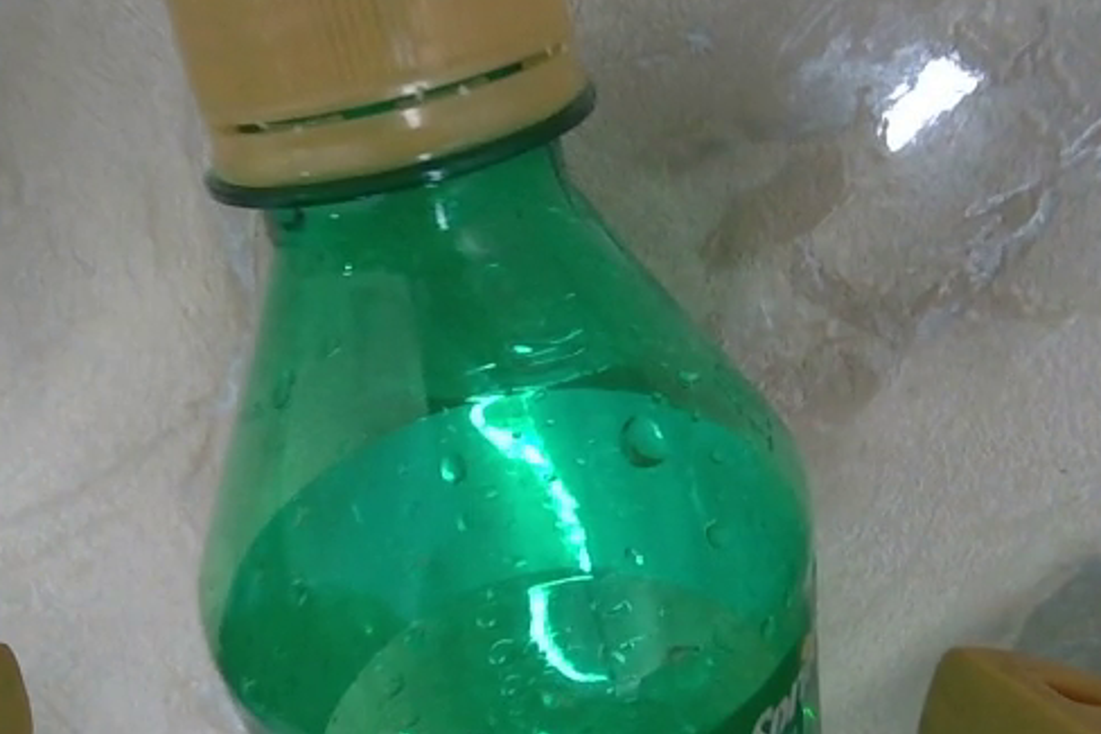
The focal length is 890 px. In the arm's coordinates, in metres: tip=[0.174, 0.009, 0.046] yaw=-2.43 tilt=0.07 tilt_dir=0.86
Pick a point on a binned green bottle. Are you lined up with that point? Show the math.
Binned green bottle: pixel (565, 597)
Spot straight below the gripper: (493, 482)
Gap right in the image ~ 0.008 m
Gap up in the image ~ 0.022 m (as if seen from straight overhead; perspective puts the point's pixel below the landing spot)
Image right, in the arm's axes = (cos(yaw), sin(yaw)) = (cos(-2.43), sin(-2.43)) = (-0.757, -0.653)
Image up, in the arm's axes = (-sin(yaw), cos(yaw)) = (0.653, -0.757)
Move = gap right * image right + gap up * image up = 0.008 * (-0.757, -0.653) + 0.022 * (0.653, -0.757) = (0.008, -0.022) m
Target = tip + move = (0.174, 0.009) + (0.008, -0.022) = (0.182, -0.013) m
Distance to move = sqrt(0.008**2 + (-0.022)**2) = 0.023 m
Lined up (within 0.02 m)? 0.023 >= 0.02, so no
